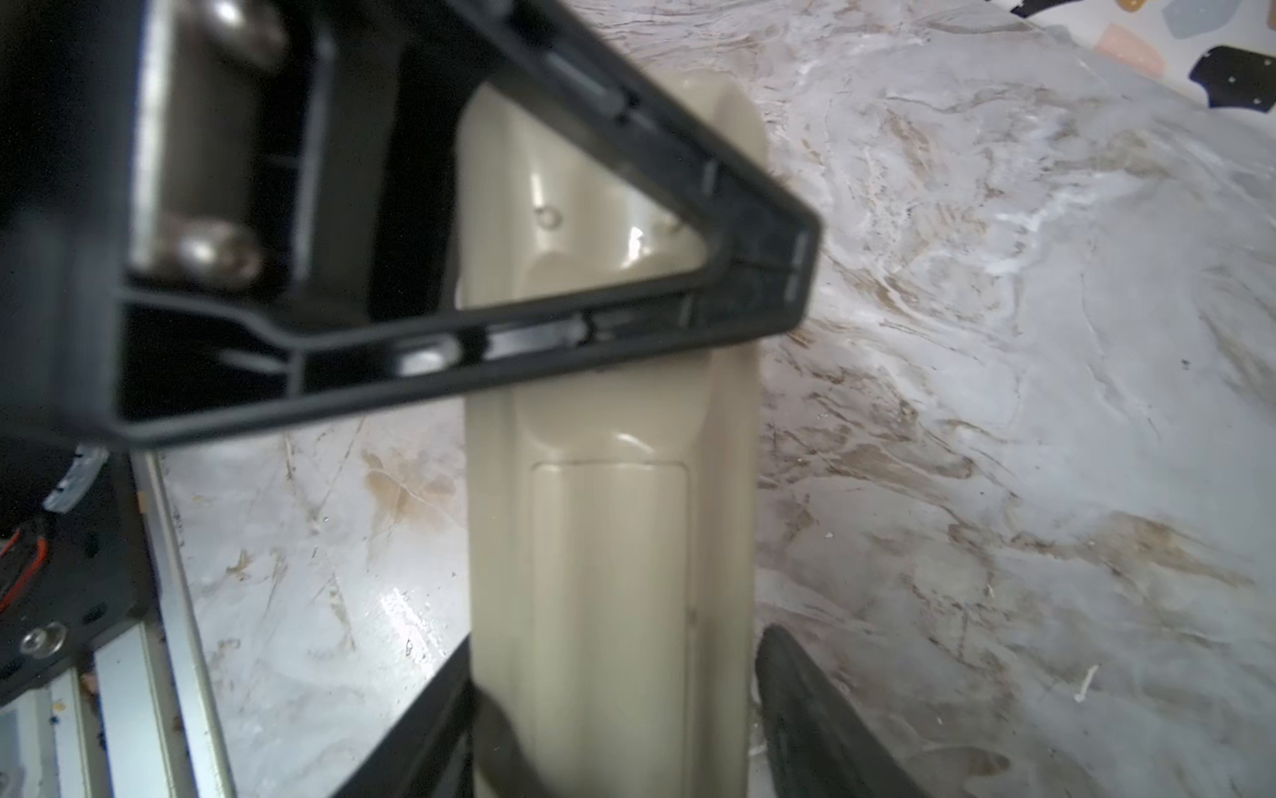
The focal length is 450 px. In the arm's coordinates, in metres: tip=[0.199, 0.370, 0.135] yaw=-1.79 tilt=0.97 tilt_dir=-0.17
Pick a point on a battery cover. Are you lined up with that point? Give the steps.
Battery cover: at (613, 606)
Spot straight below the gripper: (622, 650)
Error right in the picture ≈ 0.001 m
Error up in the picture ≈ 0.005 m
Picture right, in the arm's axes = (cos(yaw), sin(yaw)) = (cos(-1.79), sin(-1.79)) = (-0.217, -0.976)
Picture up, in the arm's axes = (-sin(yaw), cos(yaw)) = (0.976, -0.217)
Move = error right · picture right + error up · picture up = 0.001 · (-0.217, -0.976) + 0.005 · (0.976, -0.217) = (0.005, -0.002) m
Goal = tip + move = (0.199, 0.370) + (0.005, -0.002) = (0.204, 0.368) m
Length of the move = √(0.005² + (-0.002)²) = 0.005 m
Lined up (within 0.02 m)? 0.005 < 0.02, so yes
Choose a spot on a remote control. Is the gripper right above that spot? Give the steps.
Remote control: at (606, 527)
Spot straight below the gripper: (622, 650)
Error right in the picture ≈ 0.001 m
Error up in the picture ≈ 0.015 m
Picture right, in the arm's axes = (cos(yaw), sin(yaw)) = (cos(-1.79), sin(-1.79)) = (-0.217, -0.976)
Picture up, in the arm's axes = (-sin(yaw), cos(yaw)) = (0.976, -0.217)
Move = error right · picture right + error up · picture up = 0.001 · (-0.217, -0.976) + 0.015 · (0.976, -0.217) = (0.014, -0.004) m
Goal = tip + move = (0.199, 0.370) + (0.014, -0.004) = (0.213, 0.366) m
Length of the move = √(0.014² + (-0.004)²) = 0.015 m
Lined up (within 0.02 m)? 0.015 < 0.02, so yes
